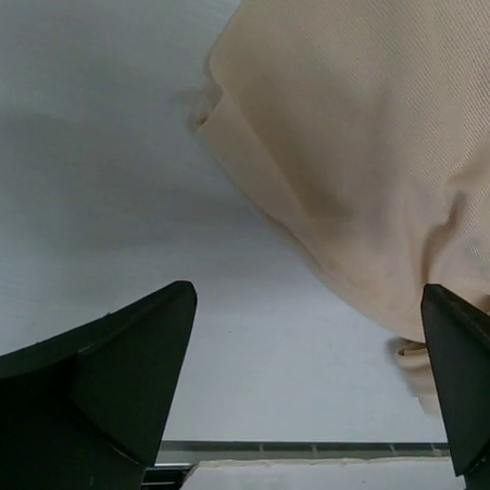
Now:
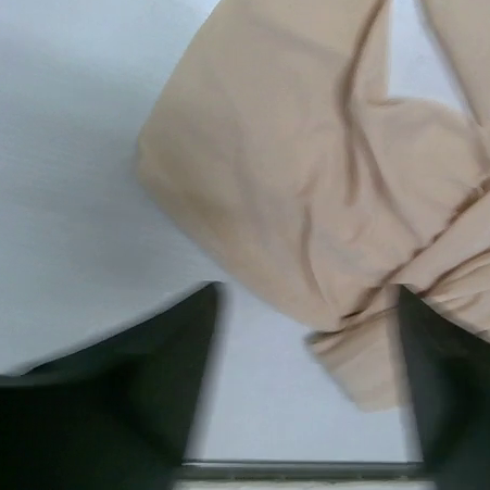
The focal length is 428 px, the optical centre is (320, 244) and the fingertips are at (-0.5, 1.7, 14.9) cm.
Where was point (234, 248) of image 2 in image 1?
[331, 245]
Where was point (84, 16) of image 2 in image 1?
out of view
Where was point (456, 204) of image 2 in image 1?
out of view
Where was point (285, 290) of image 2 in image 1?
[383, 295]
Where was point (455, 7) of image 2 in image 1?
out of view
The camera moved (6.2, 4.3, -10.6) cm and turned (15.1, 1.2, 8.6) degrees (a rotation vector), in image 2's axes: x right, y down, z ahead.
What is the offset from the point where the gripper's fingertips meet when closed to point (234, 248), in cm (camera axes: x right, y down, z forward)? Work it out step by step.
Same point in image 1: (331, 245)
Lens distortion: small
Corrected for the turn = (331, 245) rotated by (-15.1, -1.2, -8.6) degrees = (331, 359)
Shift in y = 359 - 248 = 111 px
Pixels from centre = 359 - 244 = 115 px
Depth = (focal length * move down - pixels from centre * move ahead) / shift = (428 * 4.3 - 115 * (-10.6)) / 111 = (1840.4 - (-1219)) / 111 = 3059.4 / 111 = 27.6 cm
Right of the camera = (x - centre x) * depth / focal length = (234 - 320) * 27.6 / 428 = -5.5 cm
Down from the camera = (y - centre y) * depth / focal length = (248 - 244) * 27.6 / 428 = 0.3 cm
Offset = (right, down, depth) - fingertips = (-5.5, 0.3, 27.6) - (-0.5, 1.7, 14.9) = (-5.0, -1.4, 12.7) cm
If I closed now, would that point be between the fingertips? no
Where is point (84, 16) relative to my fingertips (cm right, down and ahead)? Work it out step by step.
Same point in image 1: out of view, so can't triangulate
Depth by eye ~ 20.1 cm
Right of the camera ~ -11.3 cm
Down from the camera ~ -10.8 cm
Offset = (right, down, depth) - fingertips = (-11.3, -10.8, 20.1) - (-0.5, 1.7, 14.9) = (-10.8, -12.5, 5.2) cm
If I closed now, would that point be between the fingertips? no
